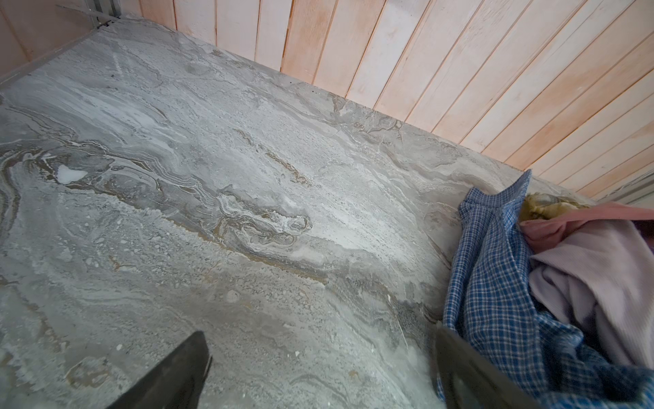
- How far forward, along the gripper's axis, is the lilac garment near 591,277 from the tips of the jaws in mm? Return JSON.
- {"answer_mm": 93}
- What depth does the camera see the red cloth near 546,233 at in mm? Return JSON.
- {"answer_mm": 270}
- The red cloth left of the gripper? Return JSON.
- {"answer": false}
